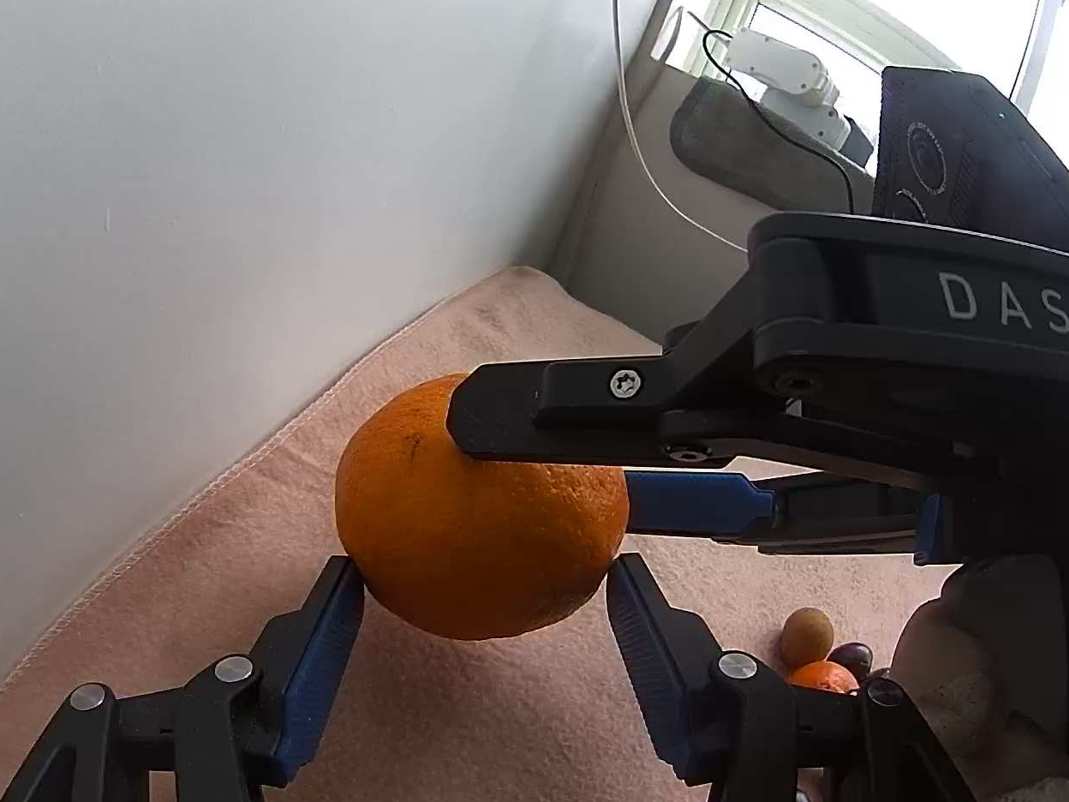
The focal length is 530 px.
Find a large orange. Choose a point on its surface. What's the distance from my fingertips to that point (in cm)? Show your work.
Where the fingertips would meet: at (483, 563), depth: about 13.1 cm
Large orange: at (469, 548), depth: about 10.5 cm
Ahead = object depth - fingertip depth = 10.5 - 13.1 = -2.6 cm
Right of the fingertips: about -0.3 cm
Down from the fingertips: about -1.0 cm
Straight-line distance = sqrt(ahead^2 + right^2 + down^2) = sqrt((-2.6)^2 + (-0.3)^2 + (-1.0)^2) = 2.8 cm
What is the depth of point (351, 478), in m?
0.117
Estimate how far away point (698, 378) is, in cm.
7.2
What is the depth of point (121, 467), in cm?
11.3
